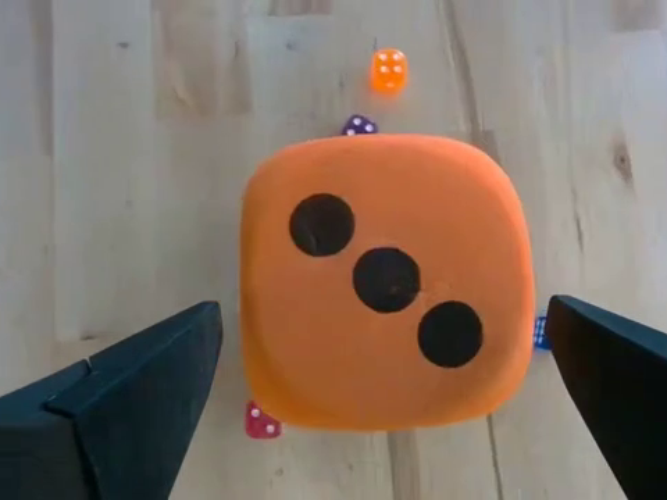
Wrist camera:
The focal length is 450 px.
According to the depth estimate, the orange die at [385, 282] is 11.5 cm from the camera.
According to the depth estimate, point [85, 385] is 6.7 cm from the camera.
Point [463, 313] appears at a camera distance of 11.5 cm.
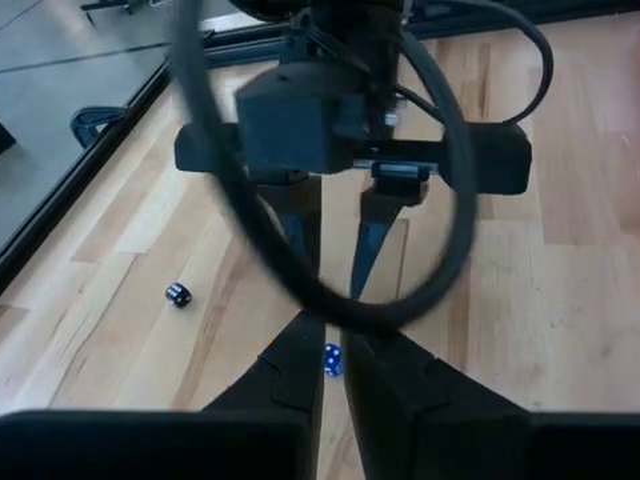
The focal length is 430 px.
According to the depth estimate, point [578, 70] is 40.2 cm from the camera.
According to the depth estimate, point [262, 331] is 29.3 cm from the camera.
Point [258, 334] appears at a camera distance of 29.2 cm.
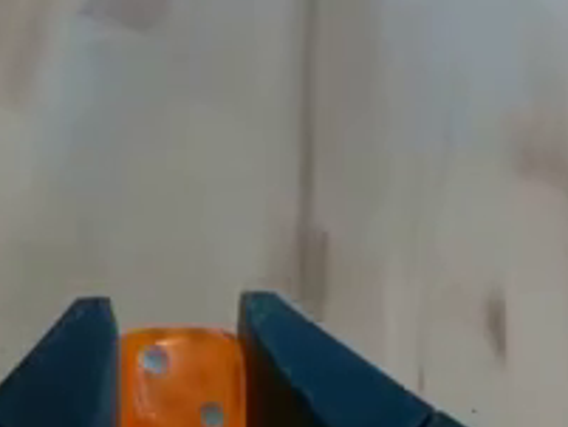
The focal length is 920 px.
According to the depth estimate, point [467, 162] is 36.2 cm from the camera.
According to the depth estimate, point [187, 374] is 9.8 cm from the camera.
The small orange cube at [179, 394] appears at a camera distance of 9.7 cm.
